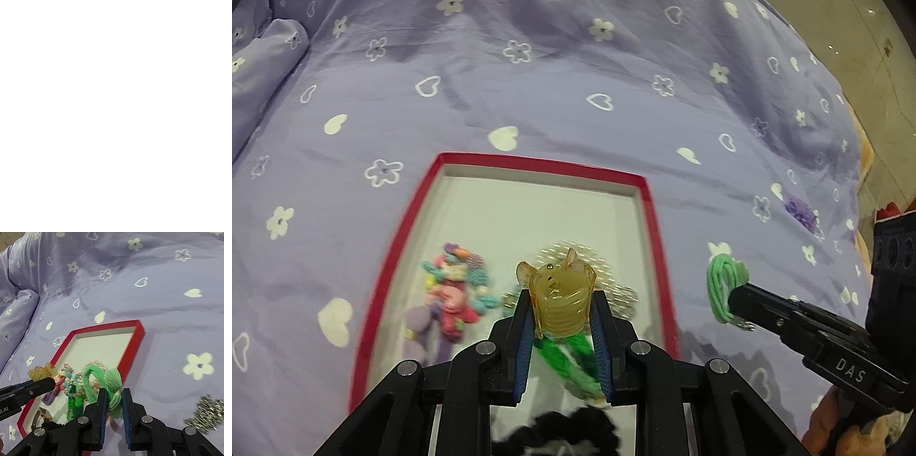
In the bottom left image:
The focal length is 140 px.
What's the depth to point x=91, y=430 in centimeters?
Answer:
6.9
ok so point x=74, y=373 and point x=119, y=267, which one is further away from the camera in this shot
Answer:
point x=119, y=267
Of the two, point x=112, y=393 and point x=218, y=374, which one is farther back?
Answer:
point x=218, y=374
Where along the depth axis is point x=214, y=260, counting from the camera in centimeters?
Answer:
23.9
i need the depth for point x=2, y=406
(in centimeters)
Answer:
9.5
